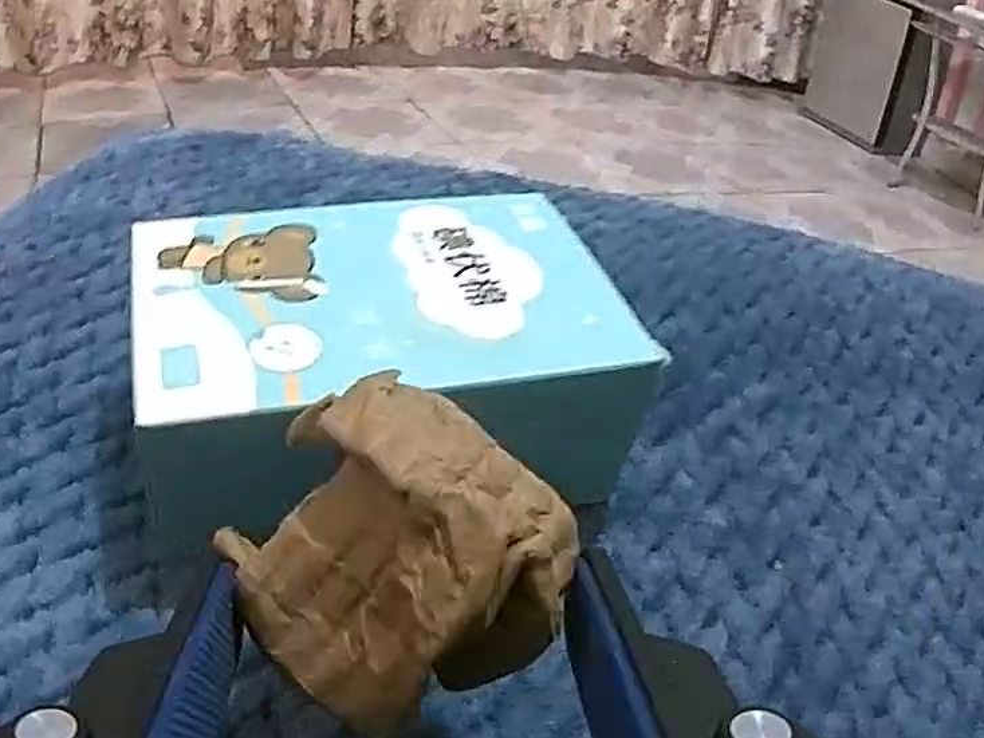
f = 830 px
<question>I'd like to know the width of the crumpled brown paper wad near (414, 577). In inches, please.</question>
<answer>1.6</answer>
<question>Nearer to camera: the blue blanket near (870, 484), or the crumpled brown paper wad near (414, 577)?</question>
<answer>crumpled brown paper wad</answer>
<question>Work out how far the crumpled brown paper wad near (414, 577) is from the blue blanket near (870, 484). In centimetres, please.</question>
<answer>16.2</answer>
